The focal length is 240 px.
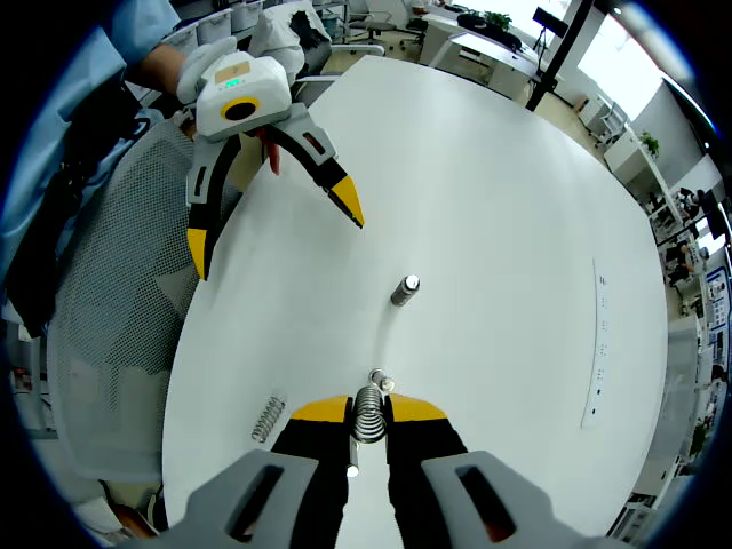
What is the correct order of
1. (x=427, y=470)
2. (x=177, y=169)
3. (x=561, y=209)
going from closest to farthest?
1. (x=427, y=470)
2. (x=177, y=169)
3. (x=561, y=209)

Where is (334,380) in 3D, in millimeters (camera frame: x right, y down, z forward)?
(-34, 93, 217)

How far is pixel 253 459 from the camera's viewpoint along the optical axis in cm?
5.0

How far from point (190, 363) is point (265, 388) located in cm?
9.8

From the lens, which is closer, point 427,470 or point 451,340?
point 427,470

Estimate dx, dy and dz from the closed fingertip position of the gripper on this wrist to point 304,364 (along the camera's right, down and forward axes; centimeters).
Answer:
(-6.7, 1.6, 9.3)

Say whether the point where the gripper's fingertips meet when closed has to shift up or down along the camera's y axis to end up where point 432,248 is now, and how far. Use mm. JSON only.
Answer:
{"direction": "up", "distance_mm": 101}

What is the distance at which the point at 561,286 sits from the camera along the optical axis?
0.271 meters

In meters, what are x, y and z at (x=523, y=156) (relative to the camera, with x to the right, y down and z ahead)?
(0.292, -0.243, 0.346)

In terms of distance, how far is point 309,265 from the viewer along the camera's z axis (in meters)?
0.247

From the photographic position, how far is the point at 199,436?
179 millimetres

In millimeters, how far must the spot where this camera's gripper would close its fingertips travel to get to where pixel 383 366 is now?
102

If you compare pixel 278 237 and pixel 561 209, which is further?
pixel 561 209

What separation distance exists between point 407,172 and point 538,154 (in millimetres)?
326

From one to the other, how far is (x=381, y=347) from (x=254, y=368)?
13.0 centimetres

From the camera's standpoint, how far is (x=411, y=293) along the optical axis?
19.5cm

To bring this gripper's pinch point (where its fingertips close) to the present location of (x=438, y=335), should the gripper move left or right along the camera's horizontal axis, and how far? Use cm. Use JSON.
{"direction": "right", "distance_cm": 6.6}

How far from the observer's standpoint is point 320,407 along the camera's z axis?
0.091 m

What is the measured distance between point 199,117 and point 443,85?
0.535 m

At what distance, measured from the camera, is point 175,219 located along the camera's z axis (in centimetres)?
21.8

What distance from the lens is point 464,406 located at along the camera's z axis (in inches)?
8.58

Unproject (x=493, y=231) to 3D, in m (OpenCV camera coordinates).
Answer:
(0.162, -0.068, 0.282)

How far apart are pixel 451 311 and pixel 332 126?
1.041 ft

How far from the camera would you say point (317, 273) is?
24.6 centimetres

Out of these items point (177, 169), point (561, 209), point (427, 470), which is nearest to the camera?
point (427, 470)

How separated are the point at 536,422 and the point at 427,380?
17.4 cm

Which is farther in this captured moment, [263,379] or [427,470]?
[263,379]
